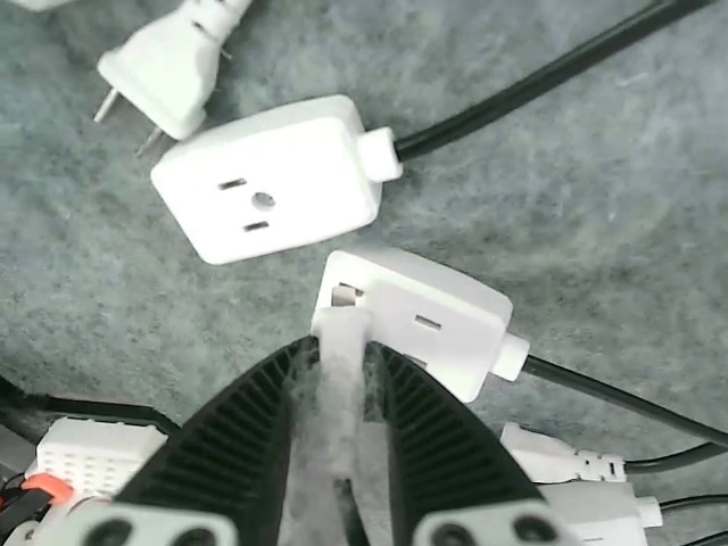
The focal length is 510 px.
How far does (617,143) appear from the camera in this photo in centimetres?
12.1

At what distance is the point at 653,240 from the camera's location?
134 millimetres

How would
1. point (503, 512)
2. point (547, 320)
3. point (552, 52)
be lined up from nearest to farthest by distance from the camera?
point (503, 512)
point (552, 52)
point (547, 320)

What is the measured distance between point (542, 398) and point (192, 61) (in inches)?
5.83

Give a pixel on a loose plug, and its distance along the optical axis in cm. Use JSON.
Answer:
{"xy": [172, 68], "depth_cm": 11.8}

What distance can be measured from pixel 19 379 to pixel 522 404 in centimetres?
22.0

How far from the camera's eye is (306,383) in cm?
11.7

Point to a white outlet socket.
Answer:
(432, 324)

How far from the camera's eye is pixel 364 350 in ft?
0.413

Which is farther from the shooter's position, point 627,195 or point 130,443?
point 130,443

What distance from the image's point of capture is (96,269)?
178mm

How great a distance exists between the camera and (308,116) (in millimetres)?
116

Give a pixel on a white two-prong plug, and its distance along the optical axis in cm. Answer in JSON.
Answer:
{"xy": [339, 330], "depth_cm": 12.6}

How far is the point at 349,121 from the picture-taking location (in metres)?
0.118

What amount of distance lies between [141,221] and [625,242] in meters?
0.141

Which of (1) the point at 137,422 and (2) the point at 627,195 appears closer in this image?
(2) the point at 627,195

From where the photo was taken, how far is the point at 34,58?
13.3cm

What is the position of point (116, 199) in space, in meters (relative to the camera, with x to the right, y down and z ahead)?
(-0.078, -0.023, 0.157)

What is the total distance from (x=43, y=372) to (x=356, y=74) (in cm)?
19.7

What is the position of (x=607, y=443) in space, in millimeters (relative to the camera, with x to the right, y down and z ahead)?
(85, 61, 187)
